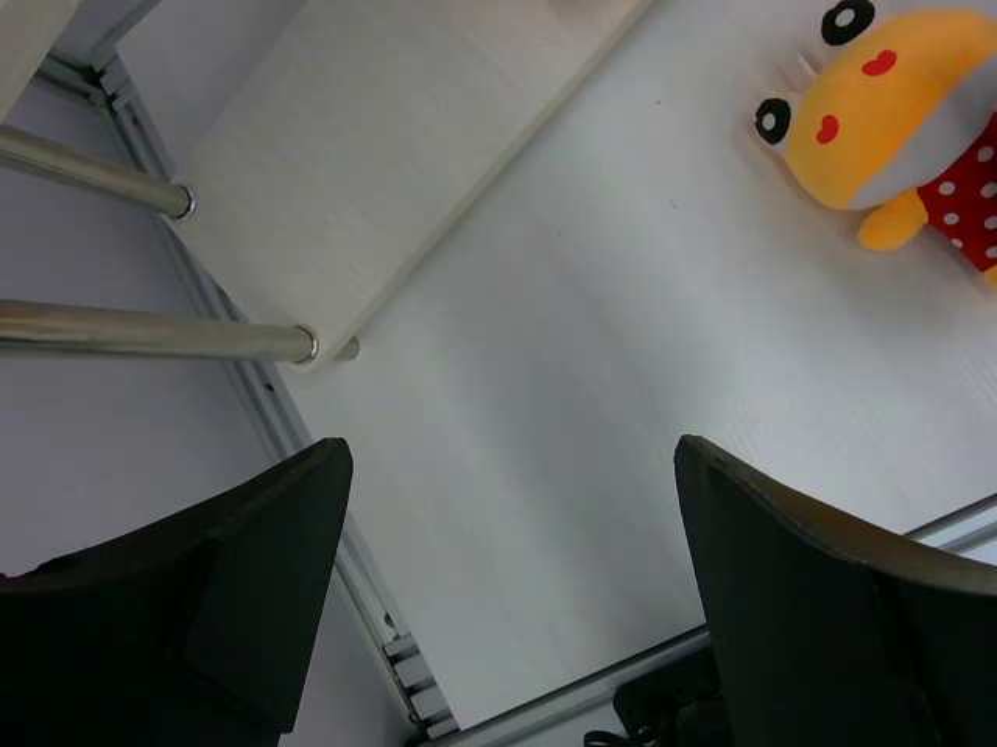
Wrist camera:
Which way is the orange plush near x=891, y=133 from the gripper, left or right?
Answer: Pretty sure it's right.
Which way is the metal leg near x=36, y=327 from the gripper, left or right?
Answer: Pretty sure it's left.
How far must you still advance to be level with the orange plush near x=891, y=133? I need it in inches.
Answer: Still 9.6 in.
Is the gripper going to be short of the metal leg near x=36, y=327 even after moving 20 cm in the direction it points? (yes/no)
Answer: No.
